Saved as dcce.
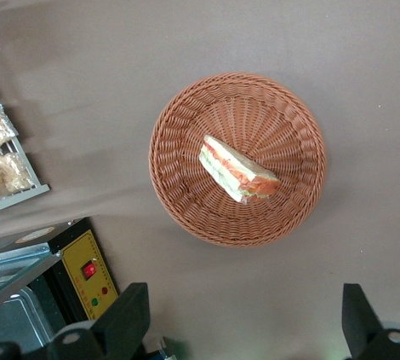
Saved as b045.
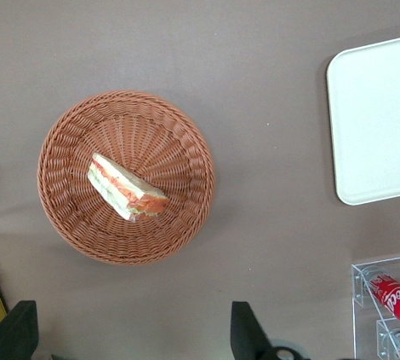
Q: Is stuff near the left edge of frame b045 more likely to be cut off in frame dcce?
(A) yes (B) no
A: (B)
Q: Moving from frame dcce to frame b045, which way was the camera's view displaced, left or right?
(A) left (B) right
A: (B)
